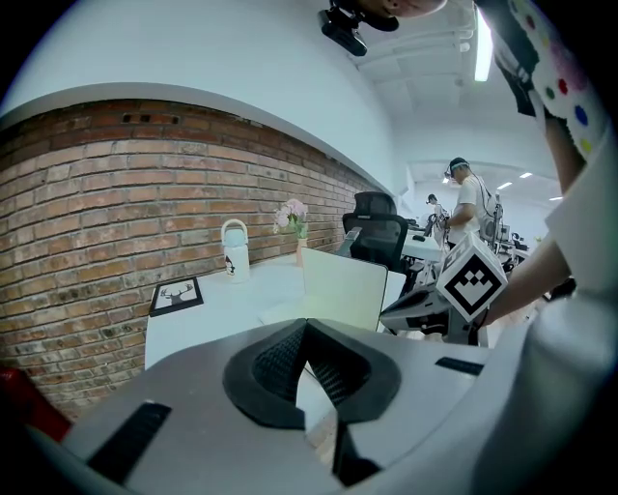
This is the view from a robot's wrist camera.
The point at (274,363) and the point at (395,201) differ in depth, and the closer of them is the point at (274,363).
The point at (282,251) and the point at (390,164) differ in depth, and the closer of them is the point at (282,251).
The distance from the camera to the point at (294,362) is 85 millimeters.
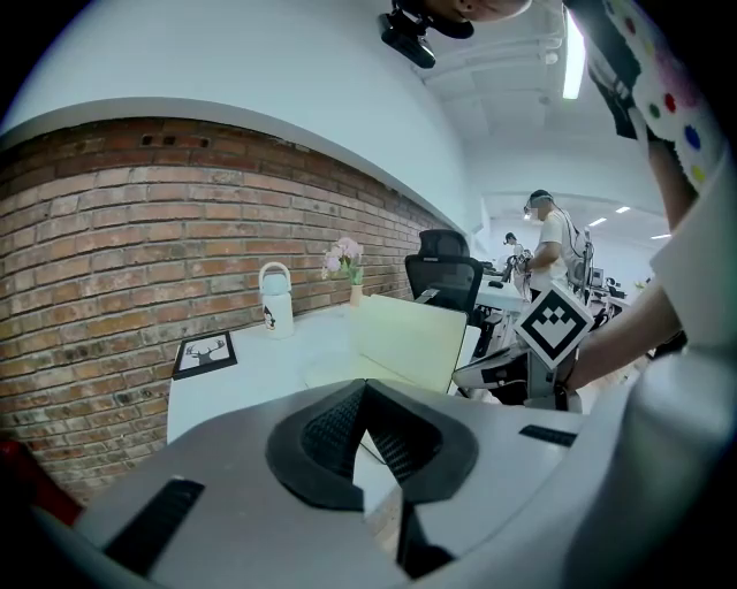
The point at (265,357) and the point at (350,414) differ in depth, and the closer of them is the point at (350,414).
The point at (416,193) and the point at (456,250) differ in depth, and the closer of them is the point at (456,250).
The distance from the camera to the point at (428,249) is 954 millimeters.
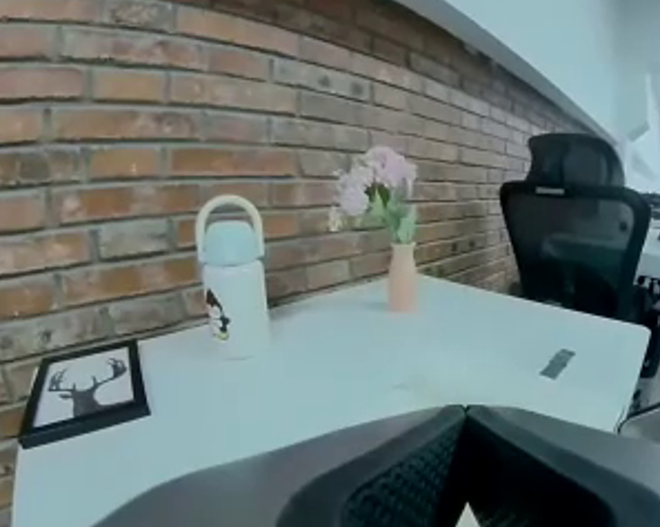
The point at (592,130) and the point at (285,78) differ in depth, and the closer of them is the point at (285,78).
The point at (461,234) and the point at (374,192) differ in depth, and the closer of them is the point at (374,192).
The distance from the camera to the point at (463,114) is 938 millimeters.
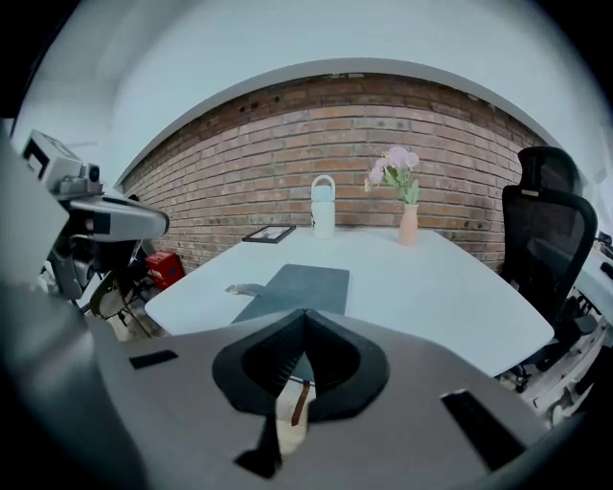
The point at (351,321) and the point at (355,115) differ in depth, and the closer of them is the point at (351,321).
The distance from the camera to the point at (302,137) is 553 millimeters.
